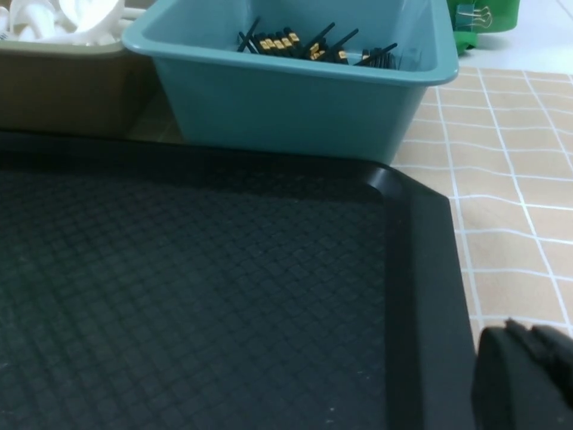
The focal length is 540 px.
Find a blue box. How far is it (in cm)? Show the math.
Location: (285, 113)
Opposite edges: (162, 82), (447, 82)
Size in the image = 447 - 162 = 285 px
True size ≈ 20.2 cm
Distance = focal length · true size / size in the image = 540 · 20.2 / 285 = 38.3 cm
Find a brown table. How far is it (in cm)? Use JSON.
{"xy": [572, 197], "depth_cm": 42.2}
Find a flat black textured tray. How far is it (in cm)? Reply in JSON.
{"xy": [166, 269], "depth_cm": 33.8}
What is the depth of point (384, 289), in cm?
33.2
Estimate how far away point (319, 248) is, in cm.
35.9
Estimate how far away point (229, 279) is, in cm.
33.3
